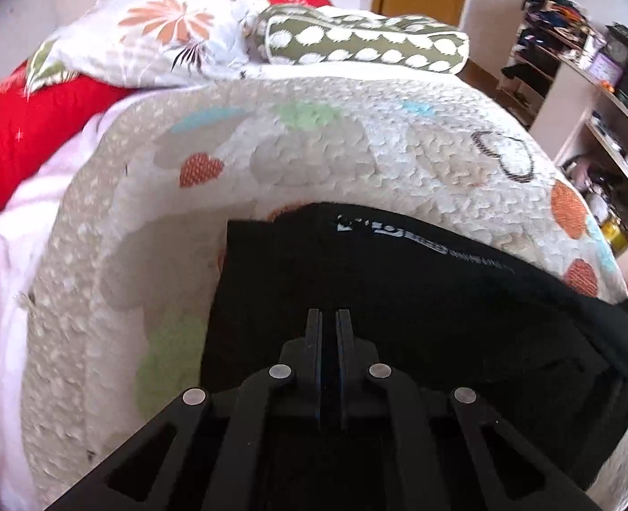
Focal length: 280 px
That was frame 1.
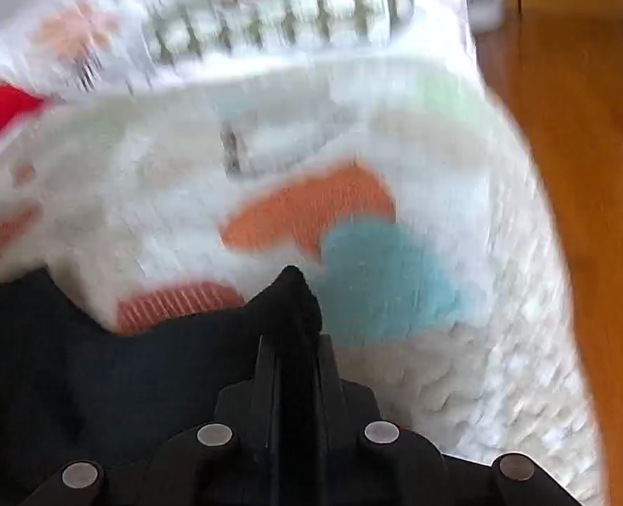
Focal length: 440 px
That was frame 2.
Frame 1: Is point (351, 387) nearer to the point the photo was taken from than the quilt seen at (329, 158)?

Yes.

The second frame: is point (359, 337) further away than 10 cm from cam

Yes.

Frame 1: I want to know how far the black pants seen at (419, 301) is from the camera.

16.9 cm.

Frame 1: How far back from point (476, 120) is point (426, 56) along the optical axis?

5.8 cm.

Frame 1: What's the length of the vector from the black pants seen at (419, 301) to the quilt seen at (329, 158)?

16.2 cm.

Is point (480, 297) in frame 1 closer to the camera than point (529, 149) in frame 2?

Yes.

